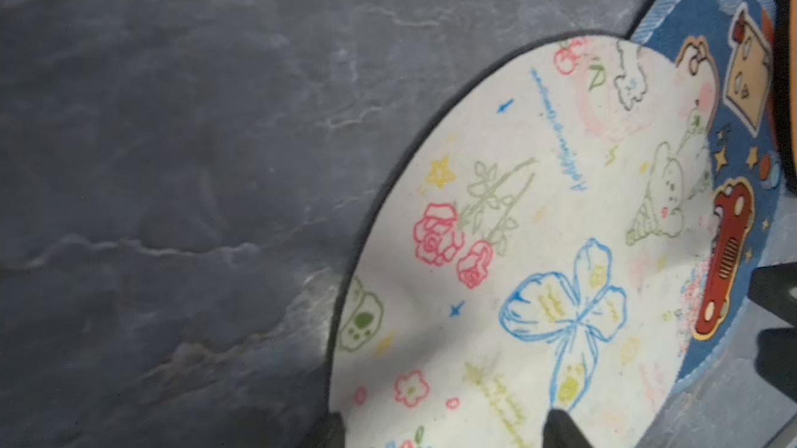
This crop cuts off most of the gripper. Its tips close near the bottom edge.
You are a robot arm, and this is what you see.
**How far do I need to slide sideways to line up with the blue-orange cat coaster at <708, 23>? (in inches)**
Probably 4.3 inches to the right.

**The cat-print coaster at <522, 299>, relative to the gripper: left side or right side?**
Right.

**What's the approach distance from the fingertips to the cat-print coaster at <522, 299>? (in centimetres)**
About 3.8 centimetres, forward only.

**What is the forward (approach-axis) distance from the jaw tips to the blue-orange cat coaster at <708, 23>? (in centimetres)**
Still 11.1 centimetres.

